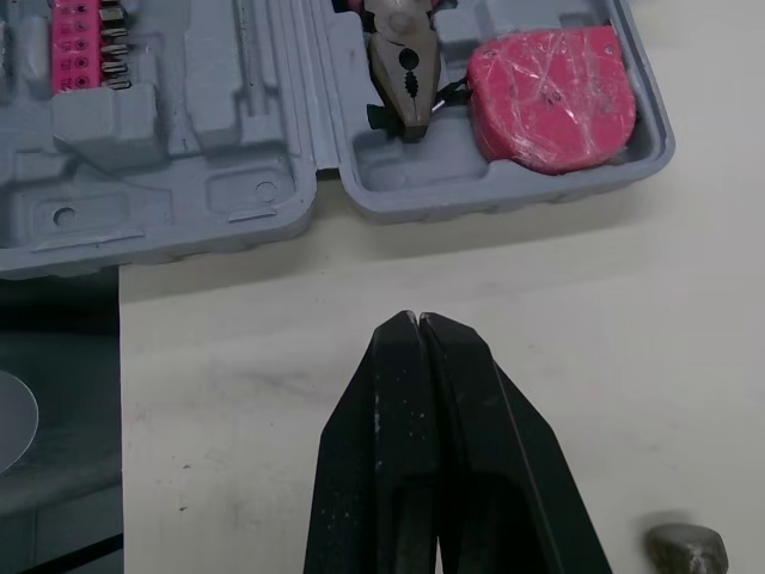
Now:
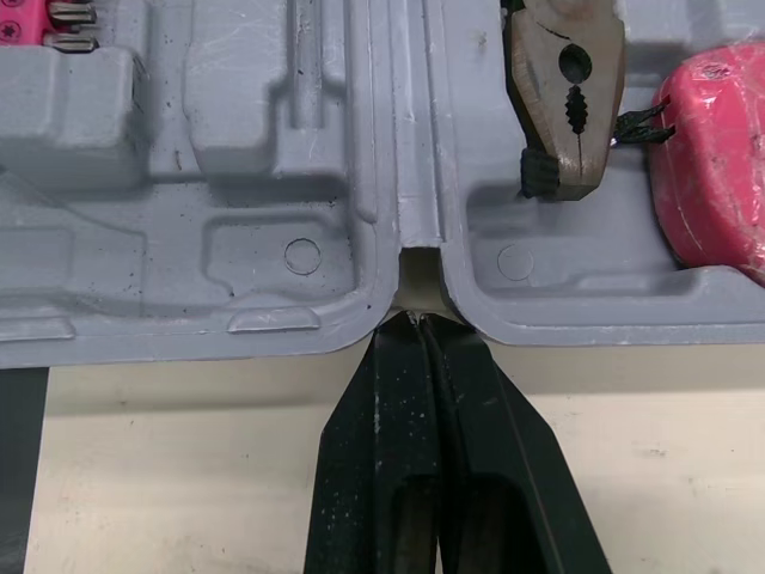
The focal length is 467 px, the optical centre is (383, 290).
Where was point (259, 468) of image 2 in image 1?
[437, 279]
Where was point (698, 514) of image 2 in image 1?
[688, 287]
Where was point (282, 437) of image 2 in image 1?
[447, 262]
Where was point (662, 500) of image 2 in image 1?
[668, 281]
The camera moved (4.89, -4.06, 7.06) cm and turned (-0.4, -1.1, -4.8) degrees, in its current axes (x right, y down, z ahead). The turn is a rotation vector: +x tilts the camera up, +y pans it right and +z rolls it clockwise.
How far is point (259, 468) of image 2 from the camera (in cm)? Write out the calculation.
Same point in image 1: (437, 279)
Lens distortion: small
With the camera's turn undone = (437, 279) rotated by (0.4, 1.1, 4.8) degrees = (447, 281)
Parallax in x = 447 − 259 = 188 px
Pixels from centre = 447 − 383 = 64 px
Depth = (focal length × move right − pixels from centre × move ahead) / parallax = (467 × 4.89 − 64 × 7.06) / 188 = (2283.63 − 451.84) / 188 = 1831.79 / 188 = 9.7 cm
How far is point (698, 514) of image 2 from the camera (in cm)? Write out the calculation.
Same point in image 1: (688, 287)
Lens distortion: small
With the camera's turn undone = (688, 287) rotated by (0.4, 1.1, 4.8) degrees = (700, 310)
Parallax in y = 310 − 514 = -204 px
Pixels from centre = 310 − 290 = 20 px
Depth = (focal length × move down − pixels from centre × move ahead) / parallax = (467 × (-4.06) − 20 × 7.06) / (-204) = (-1896.02 − 141.2) / (-204) = -2037.22 / (-204) = 10.0 cm
